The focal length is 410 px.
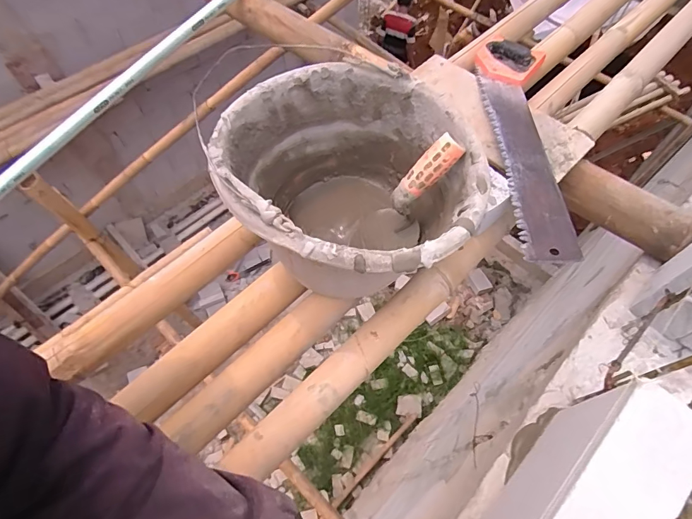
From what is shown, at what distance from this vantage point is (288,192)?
58.2 cm

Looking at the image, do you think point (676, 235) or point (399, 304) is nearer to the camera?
point (399, 304)

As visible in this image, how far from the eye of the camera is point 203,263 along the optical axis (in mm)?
597

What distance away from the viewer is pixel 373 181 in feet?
1.947

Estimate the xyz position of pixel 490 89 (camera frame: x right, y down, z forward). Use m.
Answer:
(0.248, -0.292, 0.710)

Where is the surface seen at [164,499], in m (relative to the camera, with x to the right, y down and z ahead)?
(-0.117, 0.155, 0.266)

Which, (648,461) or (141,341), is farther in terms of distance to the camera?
(141,341)

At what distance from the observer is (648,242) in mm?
674

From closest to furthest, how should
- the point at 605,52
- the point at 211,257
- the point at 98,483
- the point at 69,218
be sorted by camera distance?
the point at 98,483 < the point at 211,257 < the point at 605,52 < the point at 69,218

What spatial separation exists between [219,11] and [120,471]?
109.6 cm

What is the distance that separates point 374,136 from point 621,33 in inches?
25.58

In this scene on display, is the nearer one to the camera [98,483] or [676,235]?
[98,483]

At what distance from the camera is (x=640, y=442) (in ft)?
1.247

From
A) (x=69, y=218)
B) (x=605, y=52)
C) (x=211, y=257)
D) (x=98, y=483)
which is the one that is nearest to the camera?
(x=98, y=483)

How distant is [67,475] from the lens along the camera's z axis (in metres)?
0.246

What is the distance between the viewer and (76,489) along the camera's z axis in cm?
24.6

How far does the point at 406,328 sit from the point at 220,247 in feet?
0.959

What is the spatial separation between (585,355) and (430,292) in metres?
0.277

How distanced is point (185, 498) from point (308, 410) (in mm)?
221

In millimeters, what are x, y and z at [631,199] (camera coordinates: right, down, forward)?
(463, -97, 670)

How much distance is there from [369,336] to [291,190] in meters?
0.231

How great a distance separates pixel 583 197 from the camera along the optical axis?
702 mm

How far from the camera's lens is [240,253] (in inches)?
24.72
